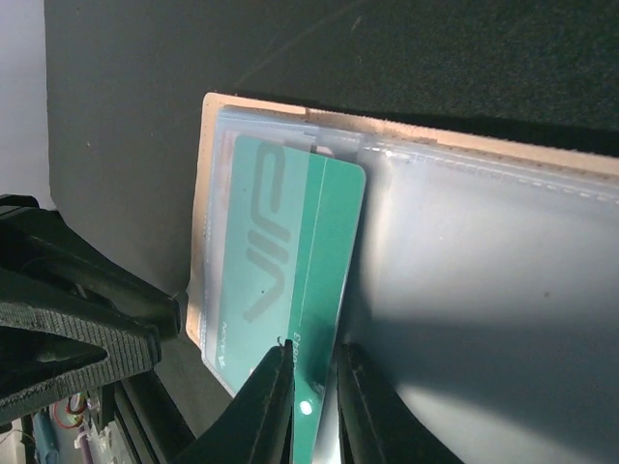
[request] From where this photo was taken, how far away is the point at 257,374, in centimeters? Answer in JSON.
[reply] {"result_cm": 7.4}
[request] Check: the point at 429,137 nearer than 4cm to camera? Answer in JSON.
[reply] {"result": false}
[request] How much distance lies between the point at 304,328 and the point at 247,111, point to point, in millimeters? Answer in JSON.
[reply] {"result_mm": 70}
